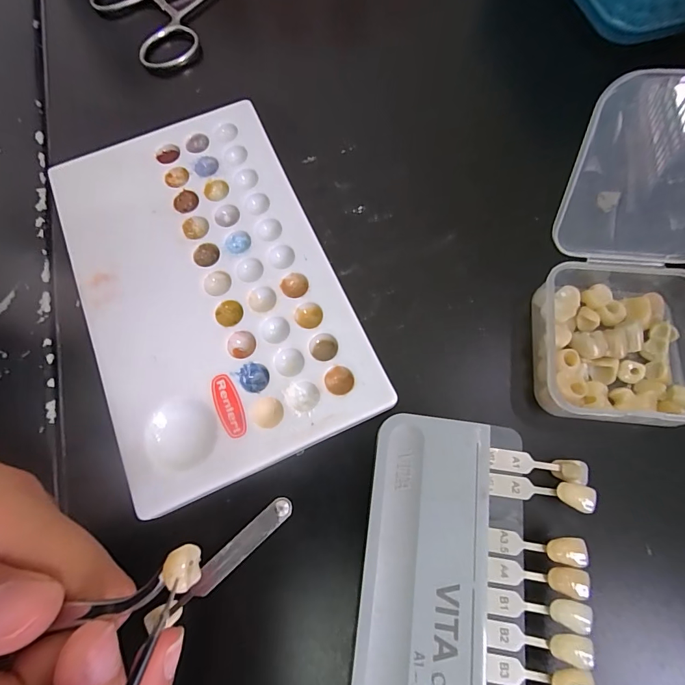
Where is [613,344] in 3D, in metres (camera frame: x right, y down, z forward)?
(0.096, 0.001, 0.138)

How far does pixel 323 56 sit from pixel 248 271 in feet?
0.755

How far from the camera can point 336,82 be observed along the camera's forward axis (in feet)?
1.014

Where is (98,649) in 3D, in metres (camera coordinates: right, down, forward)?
(-0.051, 0.064, 0.082)

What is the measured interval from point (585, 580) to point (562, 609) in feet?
0.036

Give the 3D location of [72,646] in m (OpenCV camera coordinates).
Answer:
(-0.056, 0.063, 0.081)

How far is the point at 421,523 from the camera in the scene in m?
0.123

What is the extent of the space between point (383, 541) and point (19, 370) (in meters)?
0.150

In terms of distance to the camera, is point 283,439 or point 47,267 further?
point 47,267

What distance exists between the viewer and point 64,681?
0.256 ft

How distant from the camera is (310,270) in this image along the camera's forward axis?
0.495ft

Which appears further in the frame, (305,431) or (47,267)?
(47,267)

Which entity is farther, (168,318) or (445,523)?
(168,318)

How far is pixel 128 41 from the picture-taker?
0.264 m

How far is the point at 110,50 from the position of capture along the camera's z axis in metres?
0.272

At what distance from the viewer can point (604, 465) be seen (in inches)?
16.40

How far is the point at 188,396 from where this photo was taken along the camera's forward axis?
0.137m

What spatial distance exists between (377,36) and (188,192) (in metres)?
0.212

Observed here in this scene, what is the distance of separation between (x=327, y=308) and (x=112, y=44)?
27.4cm

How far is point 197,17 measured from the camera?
214mm

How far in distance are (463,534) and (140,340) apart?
0.130 metres
